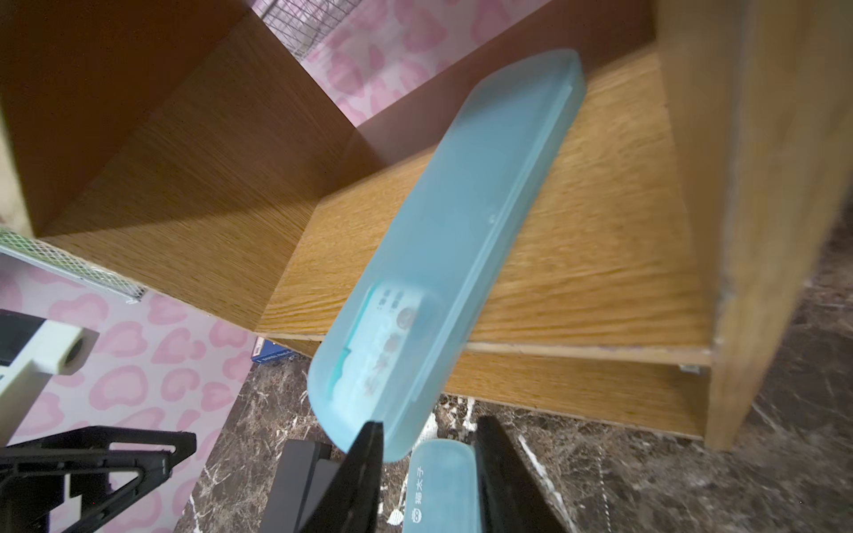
- real length of the blue lid @ (386,356) (centimetres)?
- It comes to about 21.4cm.
- How far from the camera would you say the blue lid @ (386,356) is (centimetres)?
- Looks like 12.9cm.
